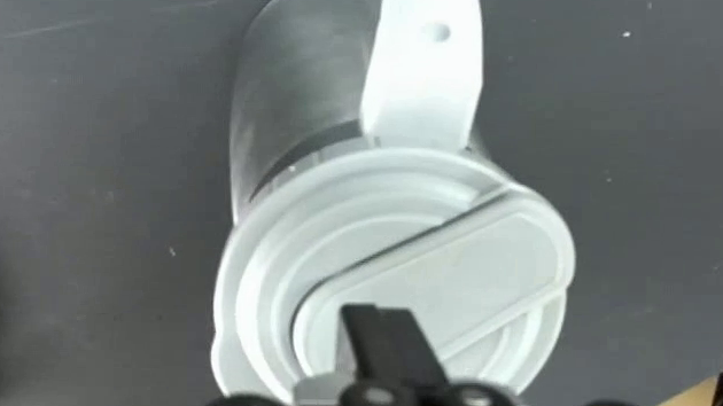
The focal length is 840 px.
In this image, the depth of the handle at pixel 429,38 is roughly two hundred fifteen millimetres.
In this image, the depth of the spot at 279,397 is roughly two hundred fourteen millimetres.
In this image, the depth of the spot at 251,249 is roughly two hundred two millimetres.
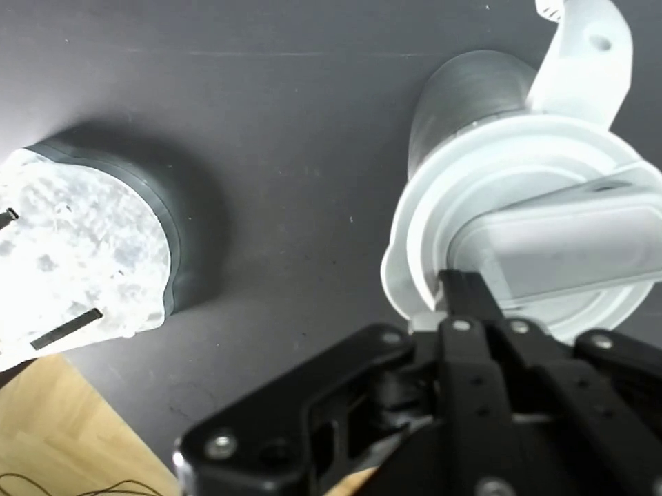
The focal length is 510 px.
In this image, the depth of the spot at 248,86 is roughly three hundred ninety-four millimetres.
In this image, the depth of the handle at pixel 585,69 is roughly one hundred fifty-five millimetres.
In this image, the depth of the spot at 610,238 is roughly one hundred forty-nine millimetres.
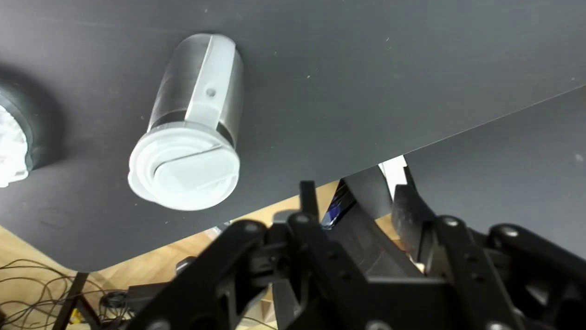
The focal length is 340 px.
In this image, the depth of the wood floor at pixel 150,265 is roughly one thousand eight hundred sixty-nine millimetres.
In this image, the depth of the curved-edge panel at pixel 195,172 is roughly two hundred seventy-eight millimetres.
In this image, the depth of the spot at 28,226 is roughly six hundred ten millimetres.
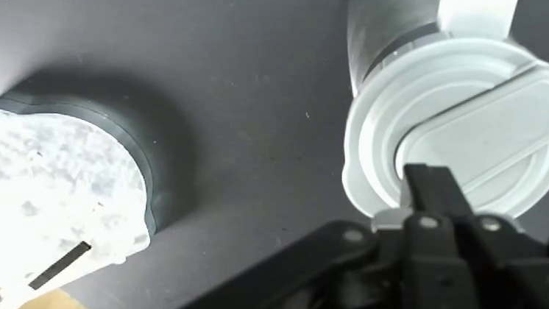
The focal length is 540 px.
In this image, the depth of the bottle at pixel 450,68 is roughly one hundred eighty-five millimetres.
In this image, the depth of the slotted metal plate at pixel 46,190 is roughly five hundred twenty-one millimetres.
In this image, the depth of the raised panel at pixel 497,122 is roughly one hundred eighty-nine millimetres.
